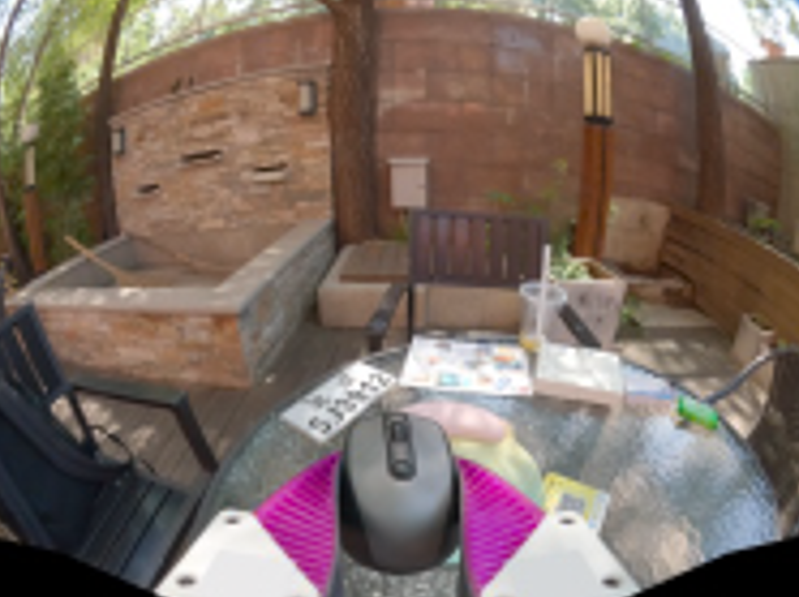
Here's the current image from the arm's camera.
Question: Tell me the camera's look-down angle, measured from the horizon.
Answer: 24 degrees

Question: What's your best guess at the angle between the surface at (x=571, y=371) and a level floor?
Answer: 2 degrees

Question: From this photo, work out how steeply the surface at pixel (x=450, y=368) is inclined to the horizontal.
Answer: 1 degree

